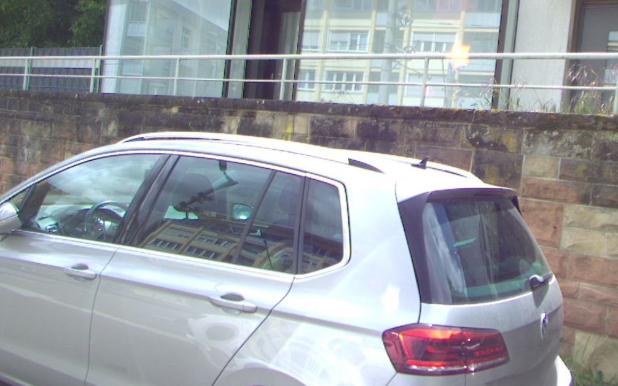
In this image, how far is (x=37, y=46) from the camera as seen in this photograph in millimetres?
15398

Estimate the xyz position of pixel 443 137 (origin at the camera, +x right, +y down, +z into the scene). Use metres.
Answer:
(1.06, -0.42, 4.64)

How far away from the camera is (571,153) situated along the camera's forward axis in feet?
13.2

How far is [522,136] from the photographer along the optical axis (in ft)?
14.0

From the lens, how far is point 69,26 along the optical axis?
51.5 feet

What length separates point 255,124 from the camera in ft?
19.5

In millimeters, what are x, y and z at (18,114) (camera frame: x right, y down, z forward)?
(-3763, -1004, 8682)

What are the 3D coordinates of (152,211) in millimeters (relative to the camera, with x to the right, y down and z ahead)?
(-711, 82, 2960)

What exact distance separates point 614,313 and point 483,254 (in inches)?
81.0

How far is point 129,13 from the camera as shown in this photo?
1242 cm

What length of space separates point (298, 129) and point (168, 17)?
7.19 m

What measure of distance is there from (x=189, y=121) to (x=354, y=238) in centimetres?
454

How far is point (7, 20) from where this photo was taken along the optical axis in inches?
569

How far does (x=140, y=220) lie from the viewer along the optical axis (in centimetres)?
307

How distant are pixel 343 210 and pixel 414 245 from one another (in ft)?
1.05

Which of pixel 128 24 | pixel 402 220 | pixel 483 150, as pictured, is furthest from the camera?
pixel 128 24

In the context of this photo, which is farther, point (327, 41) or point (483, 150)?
point (327, 41)

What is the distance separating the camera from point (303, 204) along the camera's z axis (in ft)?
8.16

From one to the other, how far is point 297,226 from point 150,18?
35.5 ft

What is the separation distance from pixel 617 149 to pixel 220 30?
333 inches

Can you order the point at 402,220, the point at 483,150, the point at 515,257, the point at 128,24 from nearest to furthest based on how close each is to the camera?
the point at 402,220 → the point at 515,257 → the point at 483,150 → the point at 128,24

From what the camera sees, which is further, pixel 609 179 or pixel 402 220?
pixel 609 179

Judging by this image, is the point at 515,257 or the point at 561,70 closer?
the point at 515,257
